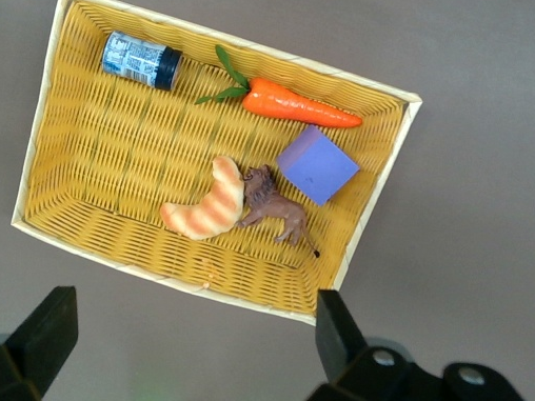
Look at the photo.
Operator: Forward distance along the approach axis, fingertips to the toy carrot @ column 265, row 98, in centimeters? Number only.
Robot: 29.9
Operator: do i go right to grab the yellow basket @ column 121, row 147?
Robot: no
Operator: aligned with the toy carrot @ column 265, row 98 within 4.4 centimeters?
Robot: no
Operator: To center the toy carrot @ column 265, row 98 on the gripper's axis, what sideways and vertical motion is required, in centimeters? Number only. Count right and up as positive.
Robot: (5.5, 8.3)
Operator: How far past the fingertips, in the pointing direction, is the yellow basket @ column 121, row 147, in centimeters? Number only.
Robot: 35.0
